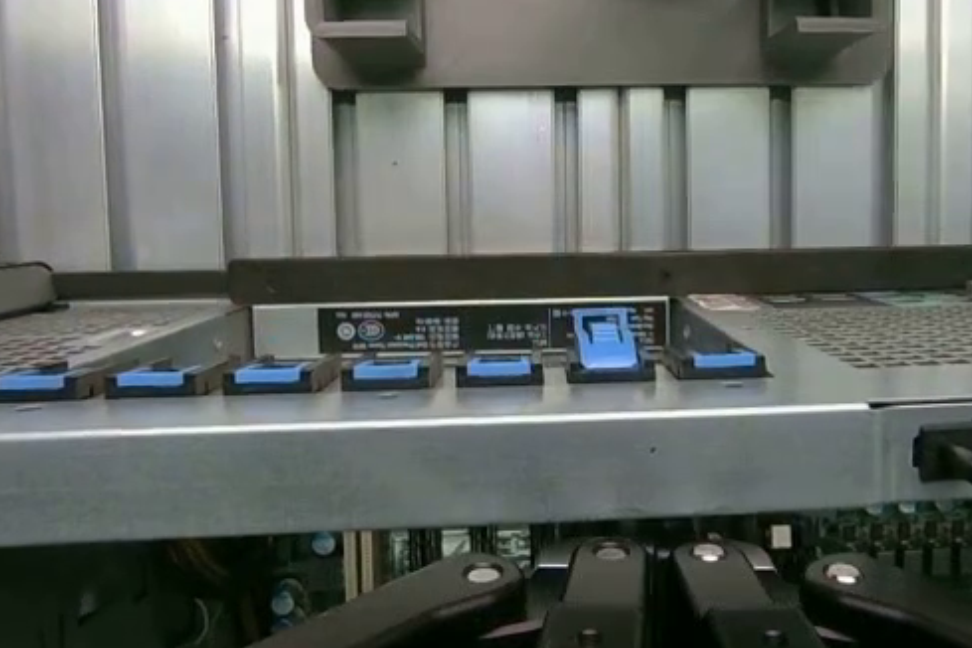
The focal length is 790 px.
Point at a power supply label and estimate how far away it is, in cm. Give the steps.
Location: (406, 324)
Edge pixels: (318, 330), (664, 324)
Apparent span = √((664 - 318)² + (330 - 324)²) = 346 px
Real span ≈ 11.8 cm
Distance from the camera = focal length · real span / apparent span = 790 · 11.8 / 346 = 26.9 cm
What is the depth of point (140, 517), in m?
0.116
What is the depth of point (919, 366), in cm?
15.1
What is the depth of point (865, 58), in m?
0.289
